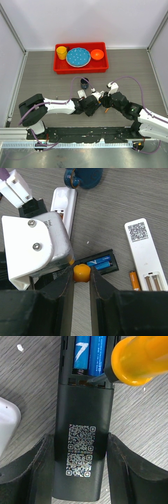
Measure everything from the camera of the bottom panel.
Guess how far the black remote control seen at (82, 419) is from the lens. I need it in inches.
5.3

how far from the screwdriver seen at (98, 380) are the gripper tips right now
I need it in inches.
1.9

